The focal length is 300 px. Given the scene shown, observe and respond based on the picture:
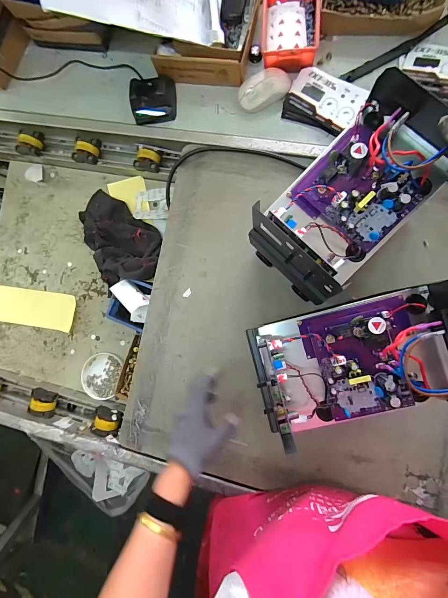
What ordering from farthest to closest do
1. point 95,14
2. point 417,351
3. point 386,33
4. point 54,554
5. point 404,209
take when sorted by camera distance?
point 54,554 > point 386,33 > point 95,14 > point 417,351 > point 404,209

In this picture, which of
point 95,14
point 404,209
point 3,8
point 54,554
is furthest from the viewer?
point 54,554

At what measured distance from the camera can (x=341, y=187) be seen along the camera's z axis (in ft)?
1.386

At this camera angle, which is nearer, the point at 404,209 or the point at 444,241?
the point at 404,209

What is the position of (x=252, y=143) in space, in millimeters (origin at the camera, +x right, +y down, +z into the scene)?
(53, -292, 566)

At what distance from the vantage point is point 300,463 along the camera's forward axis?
534mm

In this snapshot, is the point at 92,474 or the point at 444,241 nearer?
the point at 444,241

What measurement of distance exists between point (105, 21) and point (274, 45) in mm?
288

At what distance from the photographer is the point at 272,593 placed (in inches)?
9.23

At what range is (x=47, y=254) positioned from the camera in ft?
2.368

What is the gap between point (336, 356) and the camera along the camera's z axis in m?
0.381

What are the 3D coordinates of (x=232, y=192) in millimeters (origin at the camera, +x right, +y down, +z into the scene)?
(16, -203, 575)

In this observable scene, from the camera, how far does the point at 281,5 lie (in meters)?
0.552

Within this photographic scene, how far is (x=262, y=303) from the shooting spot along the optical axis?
554 mm

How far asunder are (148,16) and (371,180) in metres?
0.474

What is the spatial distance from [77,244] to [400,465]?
78.4 centimetres

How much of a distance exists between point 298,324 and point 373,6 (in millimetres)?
585

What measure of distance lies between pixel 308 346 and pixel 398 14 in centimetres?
59.7

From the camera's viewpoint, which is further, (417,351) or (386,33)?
(386,33)

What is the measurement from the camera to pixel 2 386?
2.205 ft

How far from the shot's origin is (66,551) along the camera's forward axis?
130.8 centimetres

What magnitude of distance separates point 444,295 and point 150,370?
18.79 inches

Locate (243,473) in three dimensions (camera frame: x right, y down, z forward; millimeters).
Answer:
(35, 307, 530)
